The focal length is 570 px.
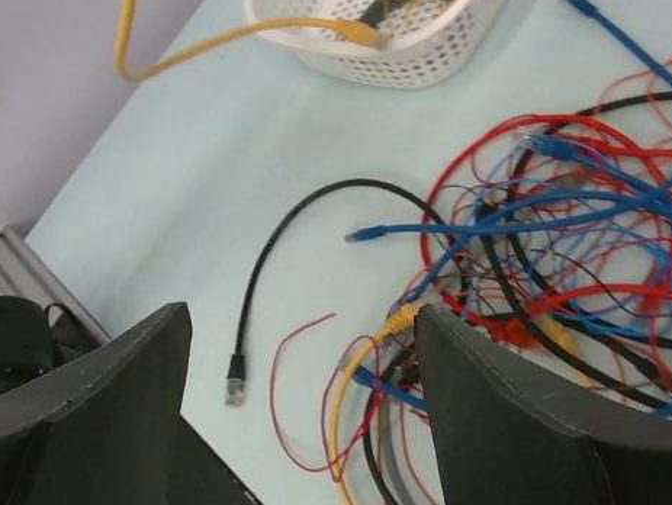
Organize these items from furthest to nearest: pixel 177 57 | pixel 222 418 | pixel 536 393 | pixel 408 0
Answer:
pixel 177 57, pixel 408 0, pixel 222 418, pixel 536 393

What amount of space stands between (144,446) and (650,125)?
42.9 centimetres

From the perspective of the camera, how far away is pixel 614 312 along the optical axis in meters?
0.38

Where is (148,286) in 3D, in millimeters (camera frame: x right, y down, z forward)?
(-192, 35, 572)

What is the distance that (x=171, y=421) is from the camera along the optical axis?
0.422 ft

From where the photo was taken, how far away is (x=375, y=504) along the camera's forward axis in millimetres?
396

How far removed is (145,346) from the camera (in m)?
0.11

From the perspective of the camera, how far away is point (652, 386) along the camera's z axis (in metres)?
0.35

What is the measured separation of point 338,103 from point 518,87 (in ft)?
0.56

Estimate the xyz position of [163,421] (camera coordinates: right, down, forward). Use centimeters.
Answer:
(-3.7, 3.7, 12.1)

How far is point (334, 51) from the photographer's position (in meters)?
0.47

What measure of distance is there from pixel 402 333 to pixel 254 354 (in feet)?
0.45

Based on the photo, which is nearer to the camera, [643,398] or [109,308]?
[643,398]

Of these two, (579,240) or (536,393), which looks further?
(579,240)

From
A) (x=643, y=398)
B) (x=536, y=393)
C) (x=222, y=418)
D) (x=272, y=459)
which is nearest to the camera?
(x=536, y=393)

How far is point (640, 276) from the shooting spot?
38.3 centimetres

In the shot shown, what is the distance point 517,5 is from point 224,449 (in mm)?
465

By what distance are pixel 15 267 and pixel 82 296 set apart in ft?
0.45

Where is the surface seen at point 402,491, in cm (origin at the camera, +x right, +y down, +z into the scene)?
(4.6, 16.4, 39.2)

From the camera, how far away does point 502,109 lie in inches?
18.84

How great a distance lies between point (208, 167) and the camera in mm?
604

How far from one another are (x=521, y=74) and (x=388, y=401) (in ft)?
0.96

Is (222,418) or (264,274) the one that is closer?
(222,418)
